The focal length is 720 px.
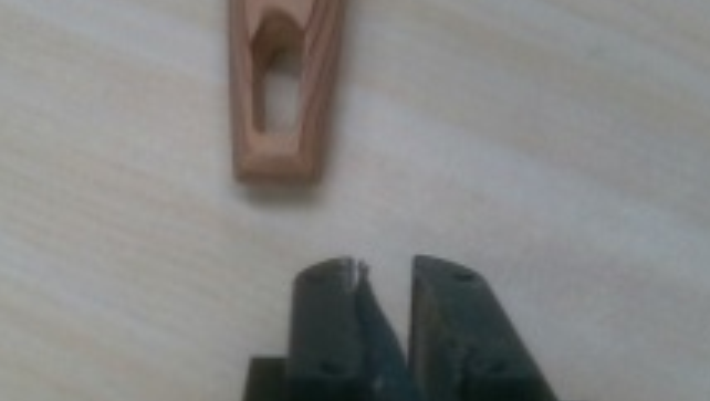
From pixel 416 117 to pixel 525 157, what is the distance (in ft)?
0.074

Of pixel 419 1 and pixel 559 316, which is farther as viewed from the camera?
pixel 419 1

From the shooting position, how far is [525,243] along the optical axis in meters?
0.138

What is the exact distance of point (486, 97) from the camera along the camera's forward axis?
14.7 cm

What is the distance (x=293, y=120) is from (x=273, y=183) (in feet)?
0.044

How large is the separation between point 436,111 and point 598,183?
34 mm

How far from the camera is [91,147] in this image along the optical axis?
0.147m

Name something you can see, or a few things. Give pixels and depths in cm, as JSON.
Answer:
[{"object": "reddish wooden handle", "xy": [286, 21], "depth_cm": 13.9}]

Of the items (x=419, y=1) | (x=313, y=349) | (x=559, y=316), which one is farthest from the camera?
(x=419, y=1)

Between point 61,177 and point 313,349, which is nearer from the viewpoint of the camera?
point 313,349

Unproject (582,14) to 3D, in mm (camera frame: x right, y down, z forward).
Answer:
(45, -37, 151)

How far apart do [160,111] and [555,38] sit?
0.081 m

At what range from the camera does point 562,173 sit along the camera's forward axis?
0.142 m

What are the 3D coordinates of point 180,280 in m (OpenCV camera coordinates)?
(-0.034, 0.016, 0.138)

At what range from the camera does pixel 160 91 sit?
150 millimetres

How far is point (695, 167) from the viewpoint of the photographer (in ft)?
0.464

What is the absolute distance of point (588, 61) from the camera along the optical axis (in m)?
0.148

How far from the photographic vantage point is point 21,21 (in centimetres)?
15.6
